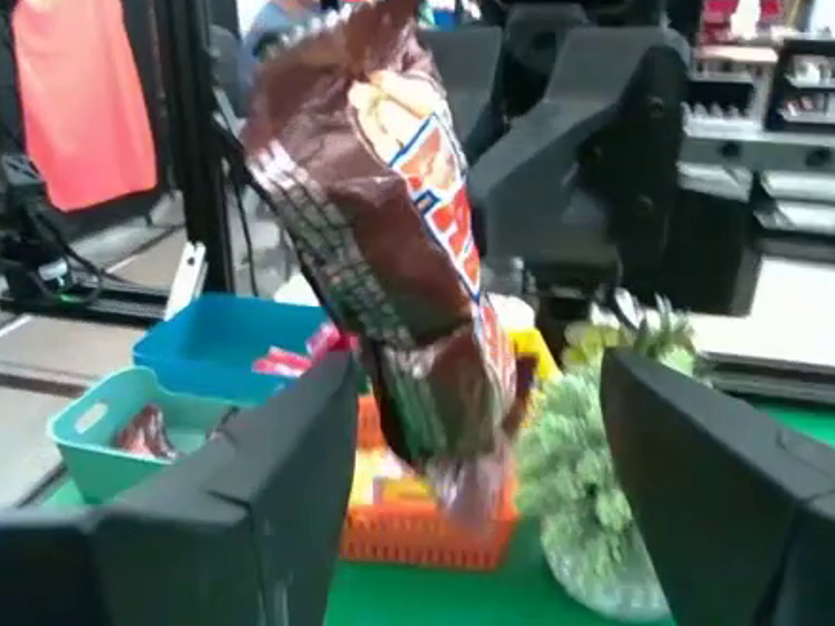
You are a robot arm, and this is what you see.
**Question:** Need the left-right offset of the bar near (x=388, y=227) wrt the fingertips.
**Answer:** 1.4 centimetres left

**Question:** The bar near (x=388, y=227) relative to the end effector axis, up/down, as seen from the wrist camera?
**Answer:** 3.1 centimetres up

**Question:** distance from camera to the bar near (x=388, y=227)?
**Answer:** 9.1 centimetres

